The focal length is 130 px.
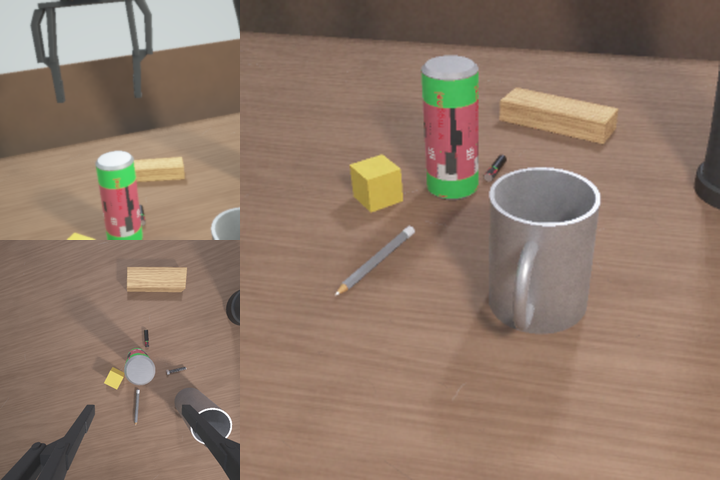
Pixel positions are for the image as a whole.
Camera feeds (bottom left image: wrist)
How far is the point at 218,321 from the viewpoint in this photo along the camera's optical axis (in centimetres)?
30.8

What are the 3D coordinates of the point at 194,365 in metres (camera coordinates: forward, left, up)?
(0.335, -0.200, -0.015)

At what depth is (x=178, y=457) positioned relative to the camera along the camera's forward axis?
15.36 inches

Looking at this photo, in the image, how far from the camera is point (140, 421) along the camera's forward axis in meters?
0.380

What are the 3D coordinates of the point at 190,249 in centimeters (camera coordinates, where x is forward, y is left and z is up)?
(28.5, -16.7, 26.4)

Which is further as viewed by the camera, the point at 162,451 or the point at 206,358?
the point at 162,451

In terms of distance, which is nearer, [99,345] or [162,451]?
[99,345]

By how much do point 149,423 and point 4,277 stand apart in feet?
1.809

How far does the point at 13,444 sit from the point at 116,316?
1.651 feet

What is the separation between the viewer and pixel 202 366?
1.093 ft

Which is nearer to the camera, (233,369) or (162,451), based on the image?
(233,369)

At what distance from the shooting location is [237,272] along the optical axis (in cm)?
28.3

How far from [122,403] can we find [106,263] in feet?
1.211

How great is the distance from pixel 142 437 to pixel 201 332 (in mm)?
339

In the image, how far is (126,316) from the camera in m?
0.328

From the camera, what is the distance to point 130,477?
0.419 meters

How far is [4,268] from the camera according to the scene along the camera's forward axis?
33.6 centimetres
